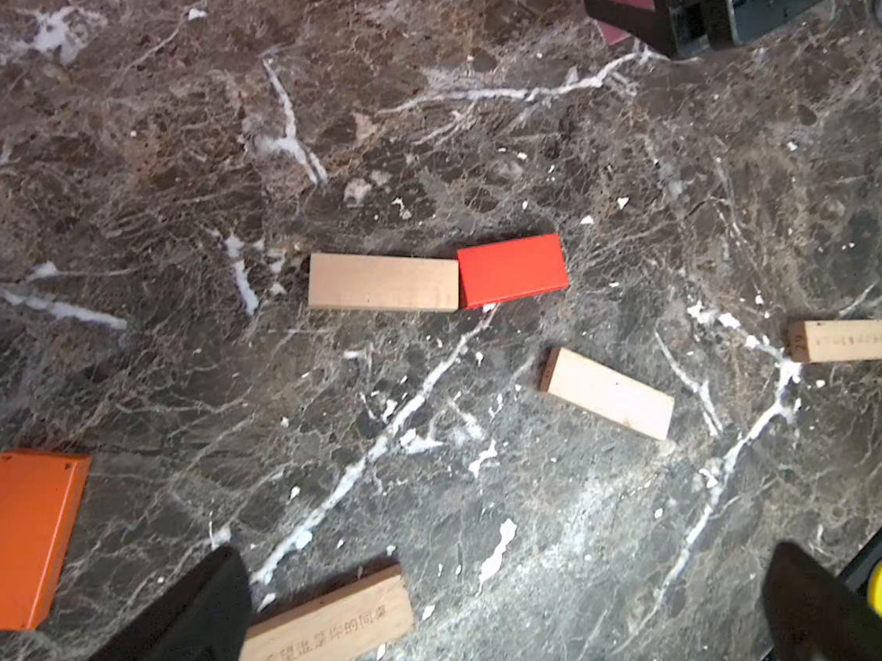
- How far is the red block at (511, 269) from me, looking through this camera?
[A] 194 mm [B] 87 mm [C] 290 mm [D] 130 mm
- [C]
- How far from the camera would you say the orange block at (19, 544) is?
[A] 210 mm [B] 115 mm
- [A]
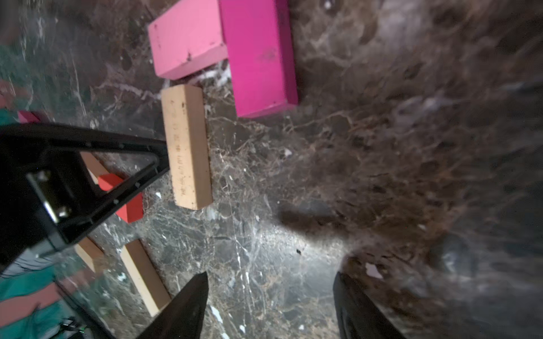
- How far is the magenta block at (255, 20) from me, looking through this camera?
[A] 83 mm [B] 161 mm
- [A]
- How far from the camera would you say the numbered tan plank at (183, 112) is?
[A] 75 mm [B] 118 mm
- [B]
